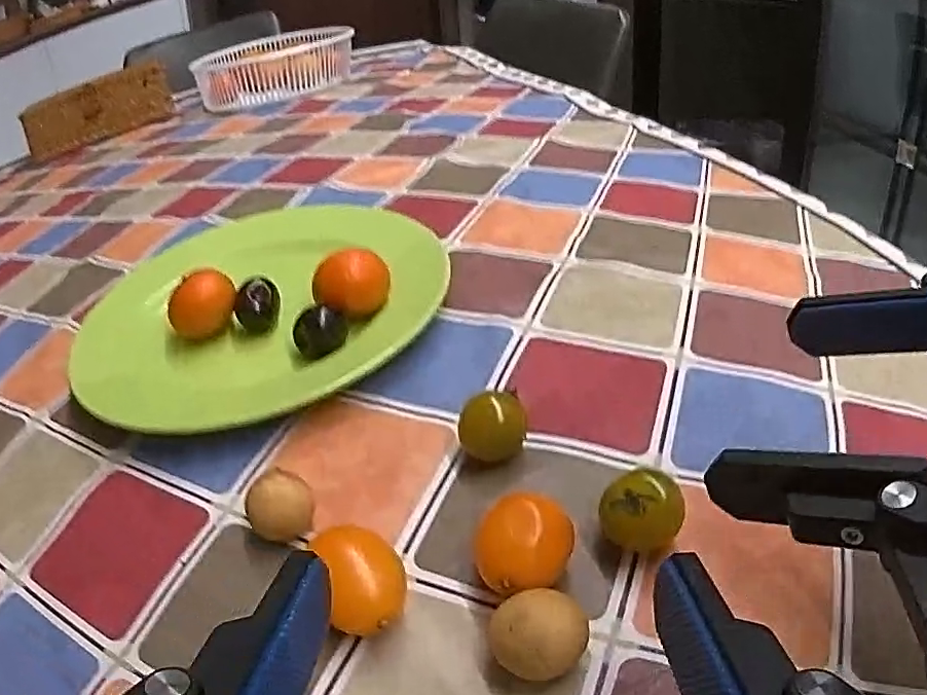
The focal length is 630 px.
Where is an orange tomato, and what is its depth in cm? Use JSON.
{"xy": [524, 539], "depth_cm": 18.9}
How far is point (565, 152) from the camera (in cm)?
52.4
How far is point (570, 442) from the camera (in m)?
0.254
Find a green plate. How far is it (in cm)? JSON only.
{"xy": [147, 381], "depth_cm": 28.7}
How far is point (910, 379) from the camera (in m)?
0.273
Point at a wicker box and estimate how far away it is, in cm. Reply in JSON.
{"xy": [130, 98], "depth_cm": 78.8}
